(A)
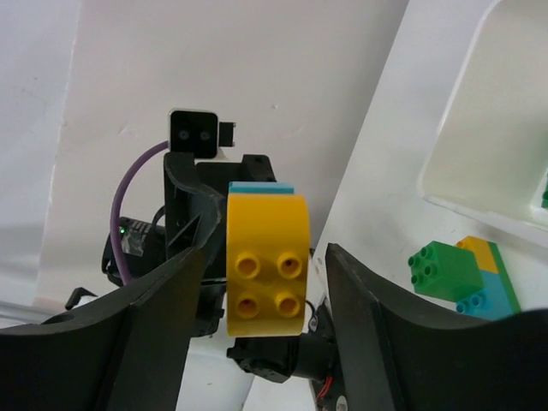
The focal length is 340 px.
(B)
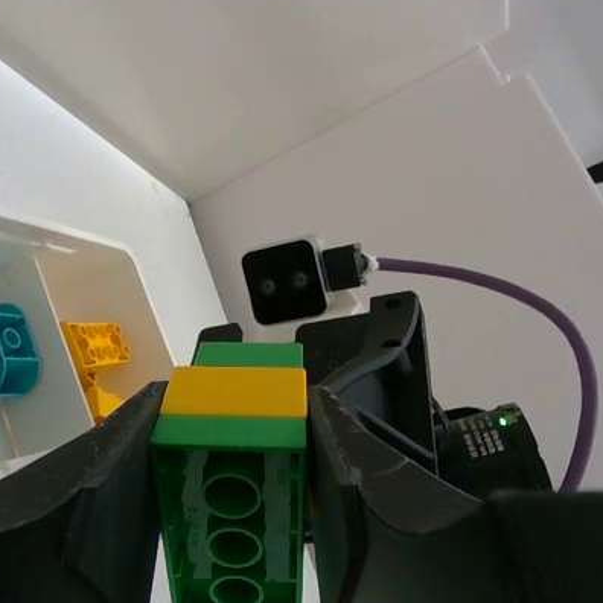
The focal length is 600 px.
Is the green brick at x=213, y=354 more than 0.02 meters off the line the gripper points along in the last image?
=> No.
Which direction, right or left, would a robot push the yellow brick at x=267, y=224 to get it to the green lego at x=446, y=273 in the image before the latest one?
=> Right.
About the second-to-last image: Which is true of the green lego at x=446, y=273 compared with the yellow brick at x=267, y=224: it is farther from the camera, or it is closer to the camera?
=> Farther.
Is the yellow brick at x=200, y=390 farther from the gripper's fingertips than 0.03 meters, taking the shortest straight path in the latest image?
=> No.
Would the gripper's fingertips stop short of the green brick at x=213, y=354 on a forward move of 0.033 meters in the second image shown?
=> No.
